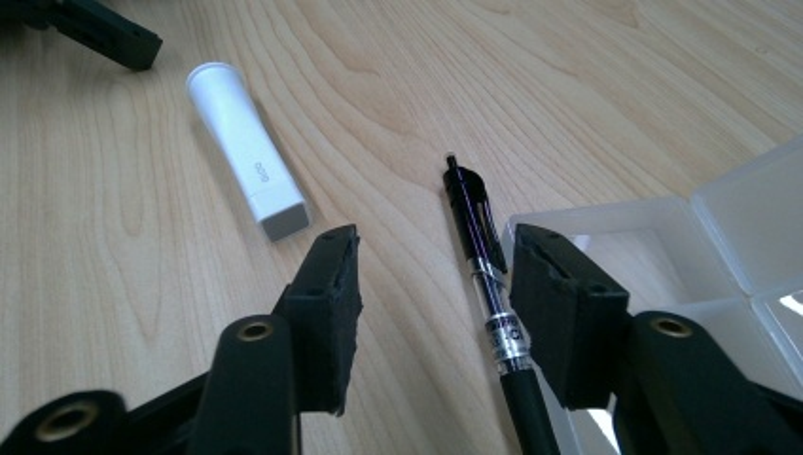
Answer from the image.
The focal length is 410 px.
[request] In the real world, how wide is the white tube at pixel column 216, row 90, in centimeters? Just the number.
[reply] 1.9
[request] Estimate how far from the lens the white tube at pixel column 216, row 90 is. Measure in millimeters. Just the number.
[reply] 179
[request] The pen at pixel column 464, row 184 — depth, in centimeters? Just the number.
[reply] 17.2
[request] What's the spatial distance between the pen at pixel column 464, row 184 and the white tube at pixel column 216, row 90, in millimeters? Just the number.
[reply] 115
